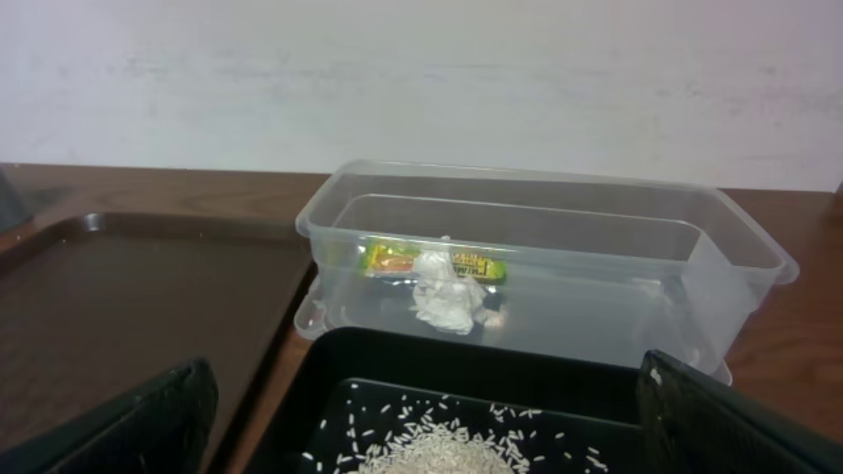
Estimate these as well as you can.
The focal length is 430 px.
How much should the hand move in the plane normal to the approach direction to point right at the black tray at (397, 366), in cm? 1 to the left; 13 down
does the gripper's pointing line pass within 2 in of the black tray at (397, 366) no
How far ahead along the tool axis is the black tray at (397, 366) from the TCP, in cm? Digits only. 15
